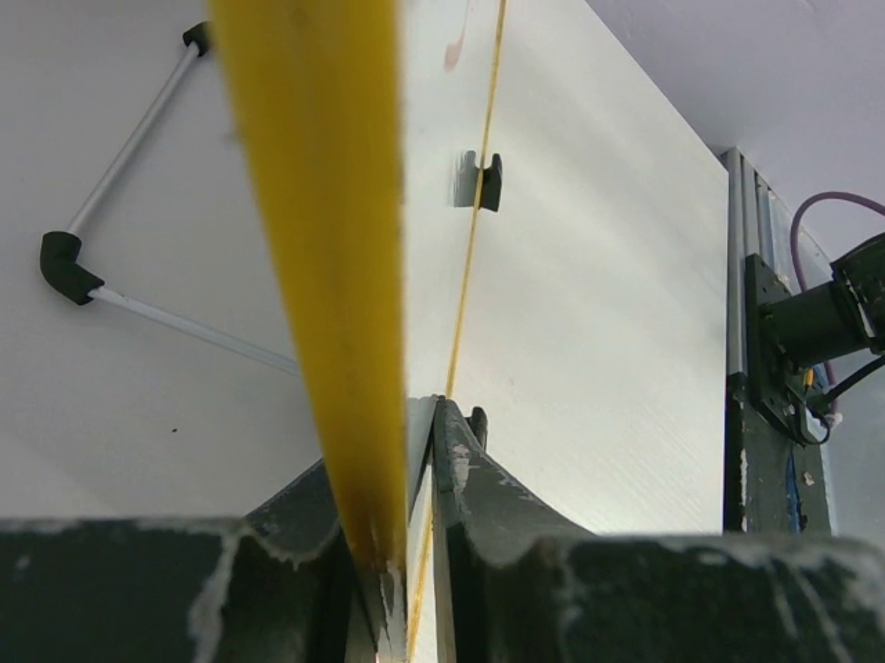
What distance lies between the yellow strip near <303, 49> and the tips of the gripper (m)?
approx. 0.113 metres
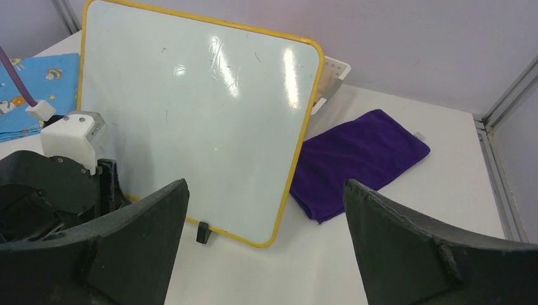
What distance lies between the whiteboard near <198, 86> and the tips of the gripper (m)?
approx. 0.257 metres
